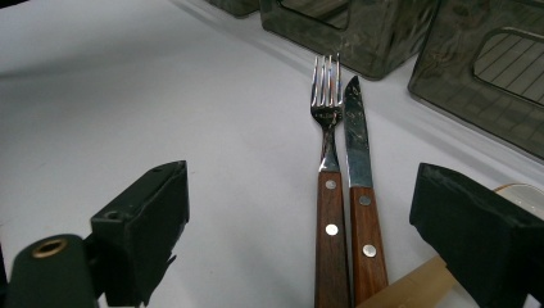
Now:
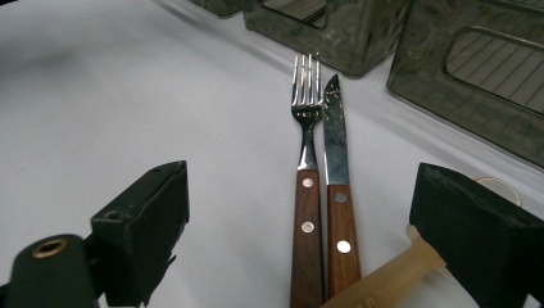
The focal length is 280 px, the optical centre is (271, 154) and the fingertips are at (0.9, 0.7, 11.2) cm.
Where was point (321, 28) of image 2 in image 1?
[342, 29]
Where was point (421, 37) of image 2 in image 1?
[447, 39]
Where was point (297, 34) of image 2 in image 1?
[315, 34]
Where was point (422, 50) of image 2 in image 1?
[448, 52]
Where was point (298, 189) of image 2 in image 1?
[320, 190]
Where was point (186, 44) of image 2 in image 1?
[201, 44]
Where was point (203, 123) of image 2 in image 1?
[220, 122]
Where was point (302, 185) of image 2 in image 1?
[324, 187]
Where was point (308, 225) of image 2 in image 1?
[332, 227]
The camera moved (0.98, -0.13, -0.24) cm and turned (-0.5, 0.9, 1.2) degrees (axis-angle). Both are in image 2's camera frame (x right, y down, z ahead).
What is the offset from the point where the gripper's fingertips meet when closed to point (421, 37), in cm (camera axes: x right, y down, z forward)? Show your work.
In image 1: (447, 39)
Lens distortion: small
Without the rotation = (447, 39) rotated by (0.5, -0.9, -1.2) degrees = (439, 34)
Parallax in x = 439 − 421 = 18 px
Pixels from centre = 439 − 271 = 168 px
Depth = (focal length × move right − pixels from centre × move ahead) / parallax = (280 × 0.98 − 168 × (-0.24)) / 18 = (274.4 − (-40.32)) / 18 = 314.72 / 18 = 17.5 cm
Right of the camera = (x − centre x) × depth / focal length = (421 − 271) × 17.5 / 280 = 9.4 cm
Down from the camera = (y − centre y) × depth / focal length = (37 − 154) × 17.5 / 280 = -7.3 cm
Offset = (right, down, depth) − fingertips = (9.4, -7.3, 17.5) − (0.9, 0.7, 11.2) = (8.5, -8.0, 6.3) cm
Would closing now pinch that exact spot? no
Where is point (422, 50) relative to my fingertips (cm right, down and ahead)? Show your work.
In image 1: (448, 52)
Lens distortion: small
Without the rotation = (448, 52) rotated by (0.5, -0.9, -1.2) degrees = (440, 47)
Parallax in x = 440 − 422 = 18 px
Pixels from centre = 440 − 271 = 169 px
Depth = (focal length × move right − pixels from centre × move ahead) / parallax = (280 × 0.98 − 169 × (-0.24)) / 18 = (274.4 − (-40.56)) / 18 = 314.96 / 18 = 17.5 cm
Right of the camera = (x − centre x) × depth / focal length = (422 − 271) × 17.5 / 280 = 9.4 cm
Down from the camera = (y − centre y) × depth / focal length = (50 − 154) × 17.5 / 280 = -6.5 cm
Offset = (right, down, depth) − fingertips = (9.4, -6.5, 17.5) − (0.9, 0.7, 11.2) = (8.5, -7.2, 6.3) cm
Would closing now pinch that exact spot? no
